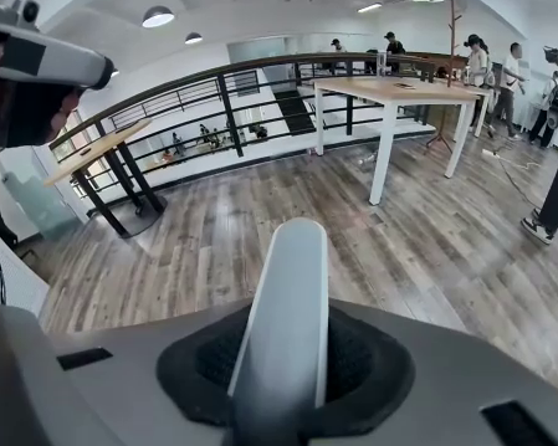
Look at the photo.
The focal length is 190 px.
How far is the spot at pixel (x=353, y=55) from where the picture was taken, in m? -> 1.372 meters
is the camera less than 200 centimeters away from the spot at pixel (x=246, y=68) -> Yes
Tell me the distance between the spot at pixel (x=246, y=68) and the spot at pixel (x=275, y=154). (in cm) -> 87.5 centimeters
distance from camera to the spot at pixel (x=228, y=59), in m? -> 5.051 meters
